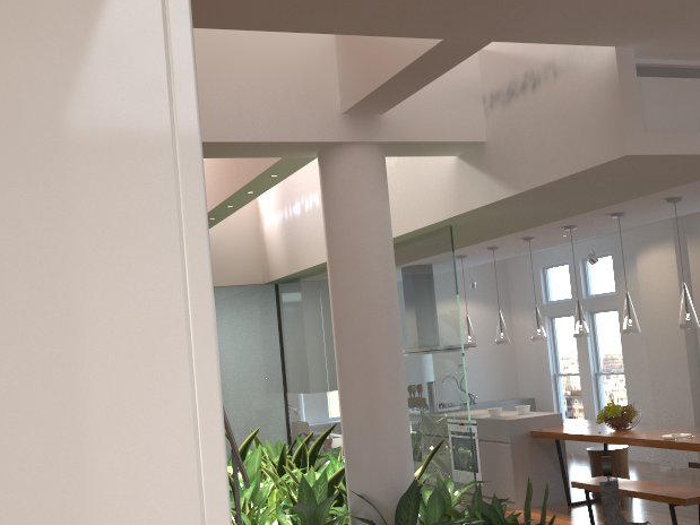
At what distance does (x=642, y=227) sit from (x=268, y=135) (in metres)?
7.53

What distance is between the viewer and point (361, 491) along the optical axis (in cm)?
465

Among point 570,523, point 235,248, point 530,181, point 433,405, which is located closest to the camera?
point 530,181

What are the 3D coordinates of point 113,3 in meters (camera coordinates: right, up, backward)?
(-0.27, 0.30, -1.17)

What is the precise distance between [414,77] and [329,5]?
100 centimetres

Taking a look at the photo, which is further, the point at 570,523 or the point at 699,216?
the point at 699,216

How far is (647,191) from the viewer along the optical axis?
5.05 meters

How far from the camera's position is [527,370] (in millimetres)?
13963

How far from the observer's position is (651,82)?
4.17m

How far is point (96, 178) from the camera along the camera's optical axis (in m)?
1.14

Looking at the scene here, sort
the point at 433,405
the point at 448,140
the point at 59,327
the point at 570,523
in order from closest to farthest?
1. the point at 59,327
2. the point at 448,140
3. the point at 433,405
4. the point at 570,523

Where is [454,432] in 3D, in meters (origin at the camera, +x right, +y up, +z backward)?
(0.61, -1.00, -5.85)

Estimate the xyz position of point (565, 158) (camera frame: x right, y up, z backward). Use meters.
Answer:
(0.94, 0.45, -4.33)

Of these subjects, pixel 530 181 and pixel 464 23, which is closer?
pixel 464 23

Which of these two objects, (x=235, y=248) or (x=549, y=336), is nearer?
(x=235, y=248)

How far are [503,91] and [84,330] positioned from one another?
12.9 feet

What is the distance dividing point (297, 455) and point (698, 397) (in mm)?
5174

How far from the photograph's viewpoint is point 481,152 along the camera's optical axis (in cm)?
505

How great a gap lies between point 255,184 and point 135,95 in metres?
5.29

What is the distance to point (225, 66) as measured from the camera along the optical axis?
180 inches

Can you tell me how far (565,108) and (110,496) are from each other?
3546mm

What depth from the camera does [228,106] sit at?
455cm

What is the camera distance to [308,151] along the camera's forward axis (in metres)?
4.87
